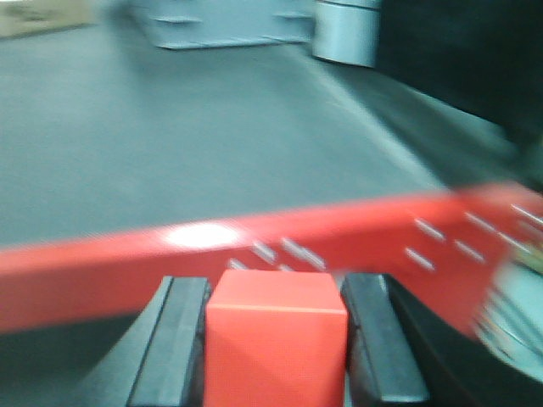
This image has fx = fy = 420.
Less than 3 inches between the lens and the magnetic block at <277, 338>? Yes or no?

no

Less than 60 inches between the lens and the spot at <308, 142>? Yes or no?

yes

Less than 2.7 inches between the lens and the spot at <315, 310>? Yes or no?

no

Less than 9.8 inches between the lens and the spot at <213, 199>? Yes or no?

no

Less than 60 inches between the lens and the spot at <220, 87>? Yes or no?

yes

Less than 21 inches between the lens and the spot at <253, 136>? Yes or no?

no

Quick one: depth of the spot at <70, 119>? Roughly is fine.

Depth: 30 inches.

